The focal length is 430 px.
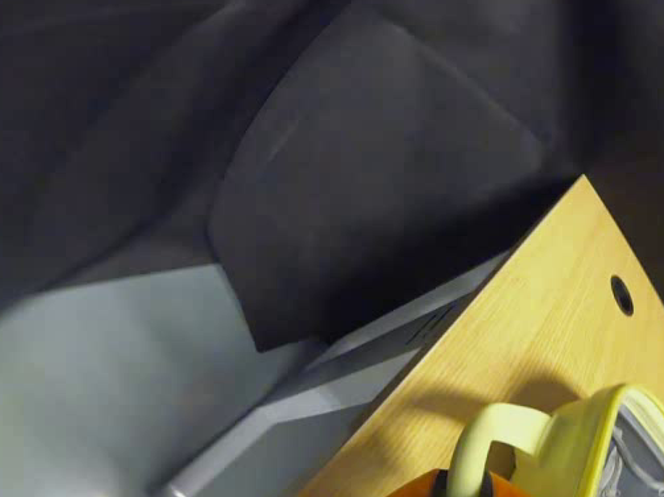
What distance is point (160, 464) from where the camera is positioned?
83.8 cm

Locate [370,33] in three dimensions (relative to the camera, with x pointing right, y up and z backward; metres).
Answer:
(0.029, 0.356, -0.546)

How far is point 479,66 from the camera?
525mm

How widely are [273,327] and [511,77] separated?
815 mm

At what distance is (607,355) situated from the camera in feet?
1.095

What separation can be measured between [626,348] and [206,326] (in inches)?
37.50

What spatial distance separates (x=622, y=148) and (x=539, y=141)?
123 mm

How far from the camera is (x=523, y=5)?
0.444m

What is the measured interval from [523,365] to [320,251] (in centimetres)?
58.6

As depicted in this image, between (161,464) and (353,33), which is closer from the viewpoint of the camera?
(353,33)

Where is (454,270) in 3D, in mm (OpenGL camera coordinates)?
(228, -47, -763)

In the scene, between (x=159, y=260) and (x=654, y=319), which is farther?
(x=159, y=260)

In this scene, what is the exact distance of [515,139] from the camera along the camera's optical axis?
560 mm

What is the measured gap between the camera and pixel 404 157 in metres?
0.656

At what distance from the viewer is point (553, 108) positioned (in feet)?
1.641

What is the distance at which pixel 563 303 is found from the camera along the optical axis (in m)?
0.328

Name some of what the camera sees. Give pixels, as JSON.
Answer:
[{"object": "lid-side handle", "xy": [479, 446]}]

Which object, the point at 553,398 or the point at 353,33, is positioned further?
the point at 353,33
